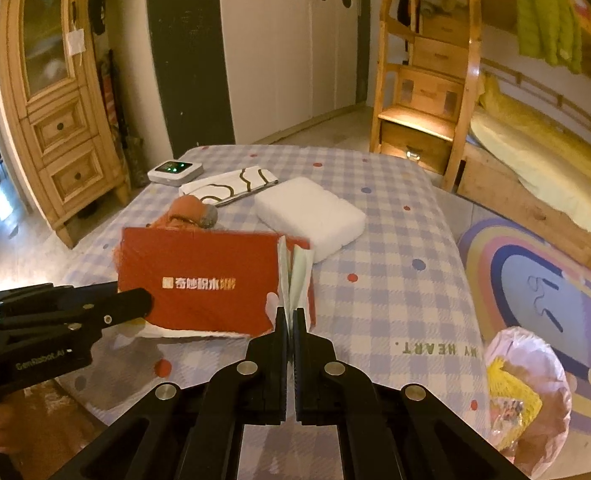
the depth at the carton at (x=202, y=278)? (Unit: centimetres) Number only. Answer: 16.2
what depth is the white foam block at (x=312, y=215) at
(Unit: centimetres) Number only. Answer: 23.9
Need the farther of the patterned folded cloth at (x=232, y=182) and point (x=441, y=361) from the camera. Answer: patterned folded cloth at (x=232, y=182)
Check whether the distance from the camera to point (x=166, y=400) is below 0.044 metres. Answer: no
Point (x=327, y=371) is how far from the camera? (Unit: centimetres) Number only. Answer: 7.5
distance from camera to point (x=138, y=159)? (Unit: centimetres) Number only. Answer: 118.8
